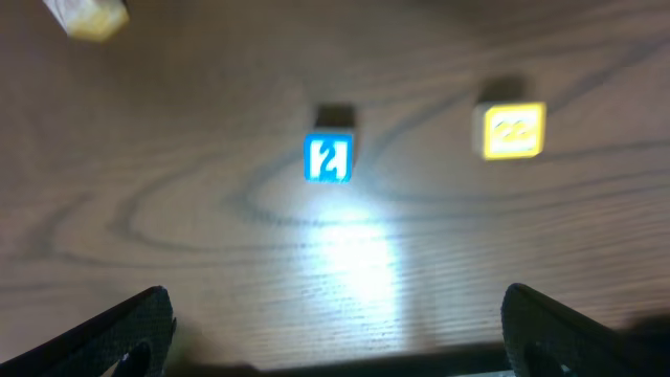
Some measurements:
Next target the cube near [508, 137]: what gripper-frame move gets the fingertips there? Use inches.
right: 3.9, then up: 0.6, then forward: 4.6

